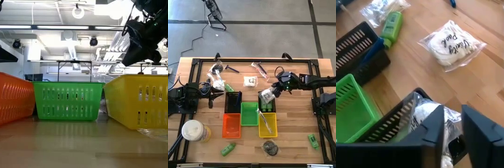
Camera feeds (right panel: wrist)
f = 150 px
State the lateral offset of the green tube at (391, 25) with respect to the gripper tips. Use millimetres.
Left 123 mm
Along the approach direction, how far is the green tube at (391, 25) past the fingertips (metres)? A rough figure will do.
0.28 m
